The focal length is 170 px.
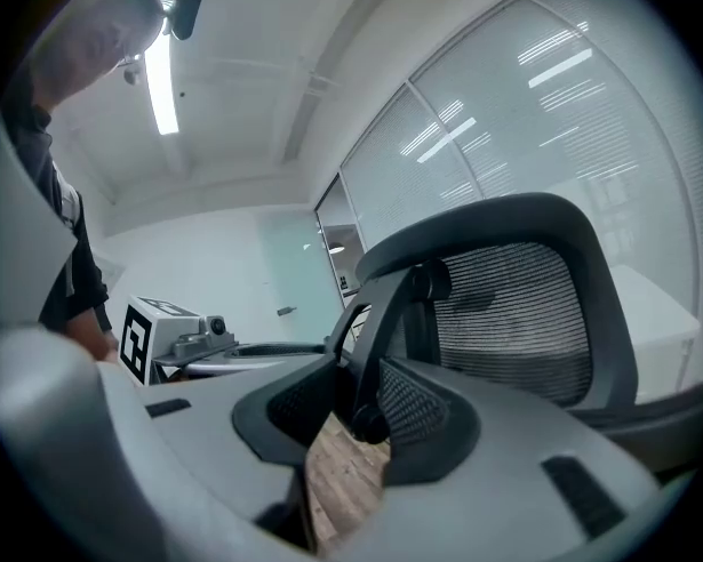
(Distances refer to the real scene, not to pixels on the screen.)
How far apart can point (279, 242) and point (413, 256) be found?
7.897ft

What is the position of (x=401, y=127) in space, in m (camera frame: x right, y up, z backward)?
(0.374, 1.154, -0.997)

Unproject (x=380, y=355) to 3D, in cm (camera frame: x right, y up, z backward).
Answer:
(1.7, -4.6, -10.1)

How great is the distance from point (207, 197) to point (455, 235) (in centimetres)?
298.3

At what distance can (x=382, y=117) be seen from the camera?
1.08m

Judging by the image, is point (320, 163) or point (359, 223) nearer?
point (359, 223)

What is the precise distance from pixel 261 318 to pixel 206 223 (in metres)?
1.47

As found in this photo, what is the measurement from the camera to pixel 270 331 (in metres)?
2.01

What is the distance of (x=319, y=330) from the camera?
226.4cm

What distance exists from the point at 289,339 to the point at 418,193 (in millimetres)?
2117

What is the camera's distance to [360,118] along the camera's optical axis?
122.4cm

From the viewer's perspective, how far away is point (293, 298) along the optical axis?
2.19m

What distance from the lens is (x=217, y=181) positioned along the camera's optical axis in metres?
1.95

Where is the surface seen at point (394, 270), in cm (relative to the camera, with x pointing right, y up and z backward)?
(3.0, 0.7, -11.6)

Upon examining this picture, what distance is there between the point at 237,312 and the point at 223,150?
7.748 feet

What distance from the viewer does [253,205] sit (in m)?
2.14

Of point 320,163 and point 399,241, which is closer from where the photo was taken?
point 399,241

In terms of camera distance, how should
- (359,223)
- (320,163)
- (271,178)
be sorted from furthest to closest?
1. (271,178)
2. (320,163)
3. (359,223)

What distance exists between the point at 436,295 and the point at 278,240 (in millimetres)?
2430

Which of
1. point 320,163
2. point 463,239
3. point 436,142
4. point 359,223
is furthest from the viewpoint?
point 320,163

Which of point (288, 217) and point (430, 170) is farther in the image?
point (288, 217)

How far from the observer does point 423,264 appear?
10.8 centimetres

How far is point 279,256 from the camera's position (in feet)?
7.22
